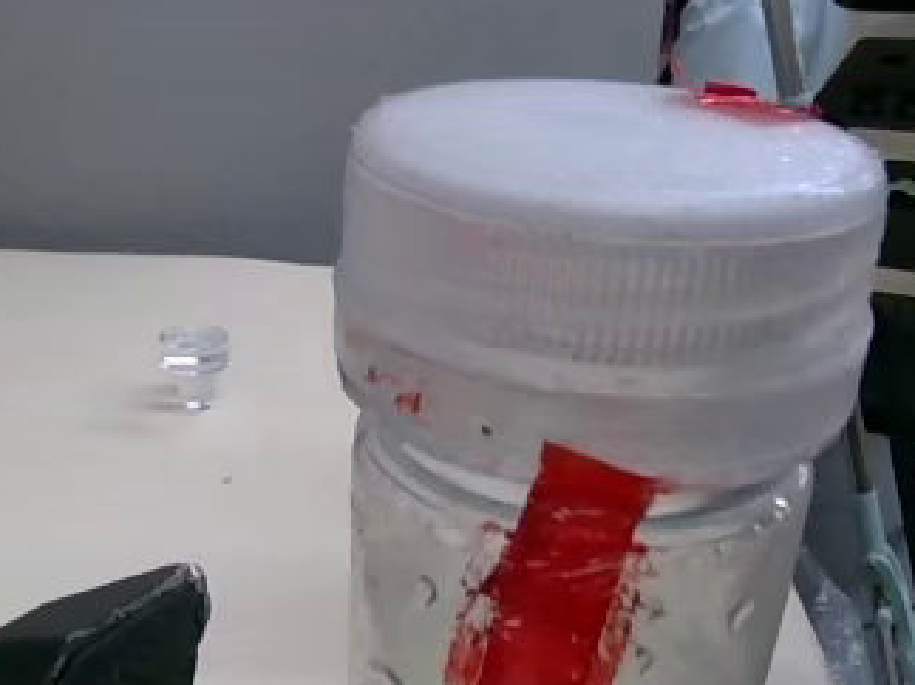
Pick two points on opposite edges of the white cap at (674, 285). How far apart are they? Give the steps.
Actual size ≈ 3.4 cm
Edges: (338, 269), (867, 295)
Size in the image = √((867 - 338)² + (295 - 269)²) = 530 px
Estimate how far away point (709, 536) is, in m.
0.078
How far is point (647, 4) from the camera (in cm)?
61.9
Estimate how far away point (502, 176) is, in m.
0.063
